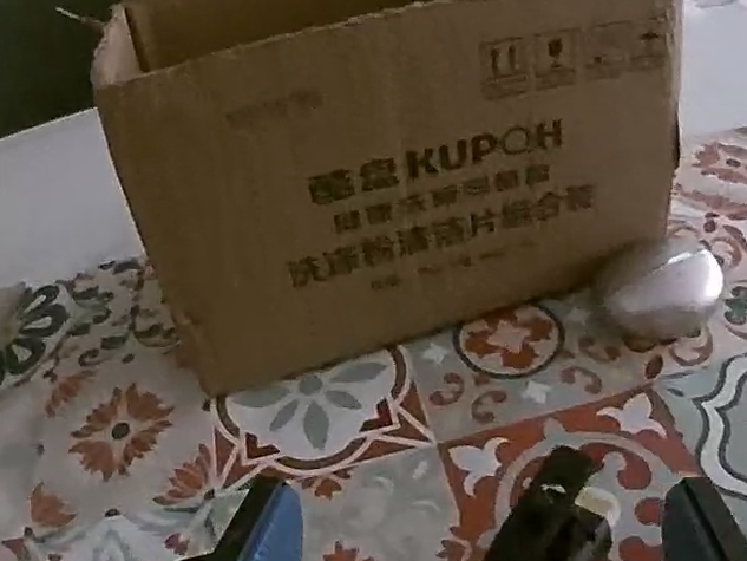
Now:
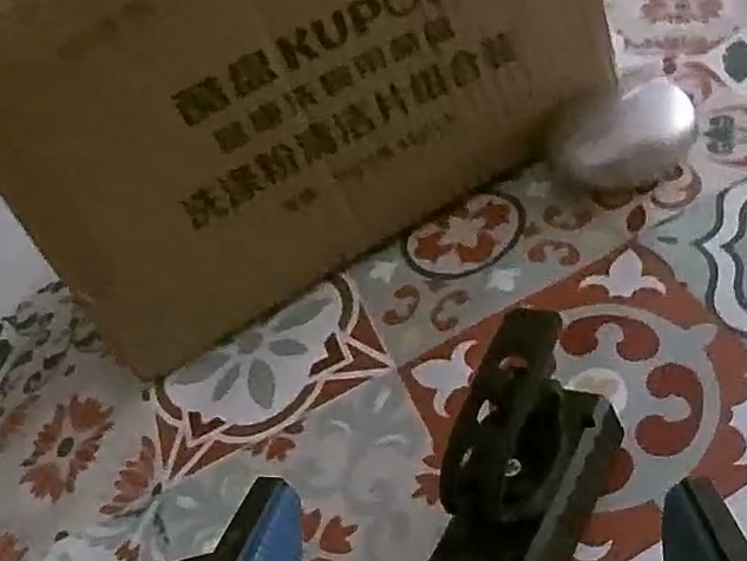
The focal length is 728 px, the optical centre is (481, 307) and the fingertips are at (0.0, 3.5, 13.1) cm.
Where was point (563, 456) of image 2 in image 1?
[570, 558]
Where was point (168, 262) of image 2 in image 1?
[263, 307]
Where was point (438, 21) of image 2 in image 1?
[540, 166]
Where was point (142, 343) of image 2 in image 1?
[221, 367]
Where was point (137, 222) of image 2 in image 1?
[247, 270]
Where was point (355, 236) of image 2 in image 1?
[419, 319]
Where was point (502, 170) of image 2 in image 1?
[552, 290]
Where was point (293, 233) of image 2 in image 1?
[371, 306]
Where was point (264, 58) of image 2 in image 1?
[393, 165]
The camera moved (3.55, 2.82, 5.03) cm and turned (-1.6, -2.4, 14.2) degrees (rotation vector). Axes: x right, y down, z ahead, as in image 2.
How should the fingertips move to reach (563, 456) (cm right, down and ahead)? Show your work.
In image 1: (570, 558)
Lens distortion: too large to triangulate
Estimated depth ≈ 16.5 cm
Right of the camera = (x - centre x) * depth / focal length = (563 - 481) * 16.5 / 728 = 1.9 cm
Down from the camera = (y - centre y) * depth / focal length = (456 - 307) * 16.5 / 728 = 3.4 cm
Offset = (right, down, depth) - fingertips = (1.9, 3.4, 16.5) - (0.0, 3.5, 13.1) = (1.9, -0.1, 3.4) cm
Is that point where the fingertips would close? no
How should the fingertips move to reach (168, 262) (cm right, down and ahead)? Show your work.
In image 1: (263, 307)
Lens distortion: too large to triangulate
Estimated depth ≈ 23.9 cm
Right of the camera ≈ -11.0 cm
Down from the camera ≈ -1.6 cm
Offset = (right, down, depth) - fingertips = (-11.0, -1.6, 23.9) - (0.0, 3.5, 13.1) = (-11.0, -5.1, 10.8) cm
Is that point where the fingertips would close? no
